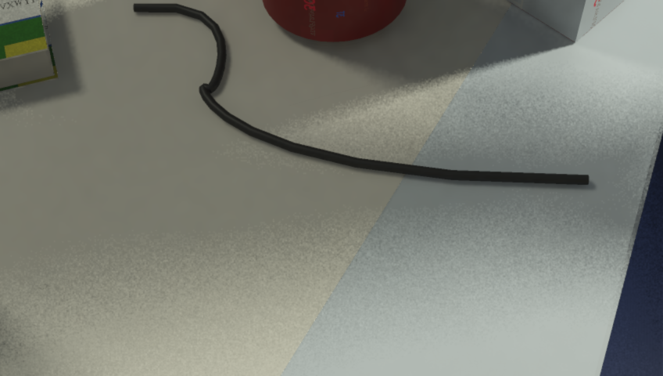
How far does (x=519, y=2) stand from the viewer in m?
0.486

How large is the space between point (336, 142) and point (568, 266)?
11.6 centimetres

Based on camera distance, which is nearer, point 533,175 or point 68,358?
point 68,358

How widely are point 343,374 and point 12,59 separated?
21.5 cm

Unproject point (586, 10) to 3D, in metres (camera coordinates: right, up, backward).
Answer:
(0.120, 0.083, -0.460)

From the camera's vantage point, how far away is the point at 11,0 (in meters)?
0.471

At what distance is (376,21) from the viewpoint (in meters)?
0.468

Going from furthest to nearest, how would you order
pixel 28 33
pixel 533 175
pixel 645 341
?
pixel 645 341
pixel 28 33
pixel 533 175

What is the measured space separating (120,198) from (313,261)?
9.0 centimetres

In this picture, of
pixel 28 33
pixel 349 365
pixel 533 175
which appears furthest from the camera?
pixel 28 33

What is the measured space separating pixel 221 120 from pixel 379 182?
0.264 ft

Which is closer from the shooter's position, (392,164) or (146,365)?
(146,365)

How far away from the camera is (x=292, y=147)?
436 mm

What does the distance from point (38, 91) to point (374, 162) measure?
0.165 meters

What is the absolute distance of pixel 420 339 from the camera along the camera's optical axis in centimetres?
38.4

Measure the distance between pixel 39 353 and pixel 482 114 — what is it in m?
0.219

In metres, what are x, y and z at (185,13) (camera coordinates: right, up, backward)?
(-0.073, 0.087, -0.489)

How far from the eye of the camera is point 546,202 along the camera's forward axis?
0.421 meters

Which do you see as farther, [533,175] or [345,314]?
[533,175]

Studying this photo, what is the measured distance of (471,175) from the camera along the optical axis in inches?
16.71

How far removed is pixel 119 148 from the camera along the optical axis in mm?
443

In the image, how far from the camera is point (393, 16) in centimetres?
47.5

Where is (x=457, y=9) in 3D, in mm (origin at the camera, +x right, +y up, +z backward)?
(63, 89, -490)
